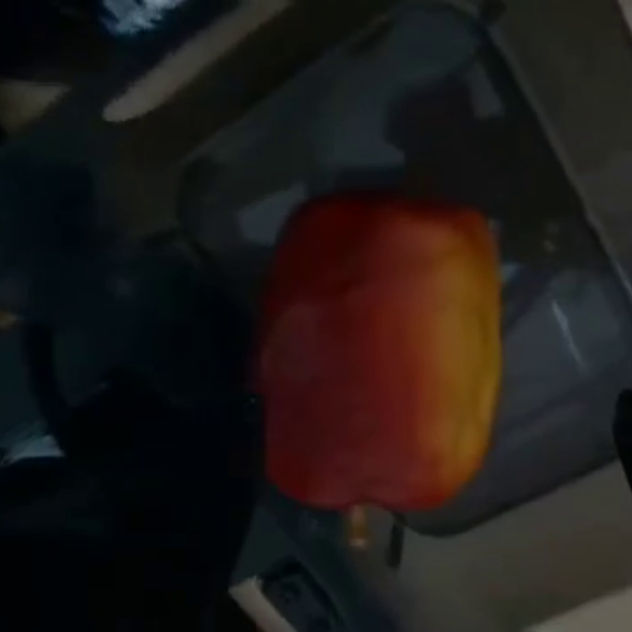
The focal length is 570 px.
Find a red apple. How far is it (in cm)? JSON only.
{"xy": [380, 351], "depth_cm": 14.0}
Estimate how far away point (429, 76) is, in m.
0.180
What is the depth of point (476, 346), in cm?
14.5
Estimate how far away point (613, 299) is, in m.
0.201
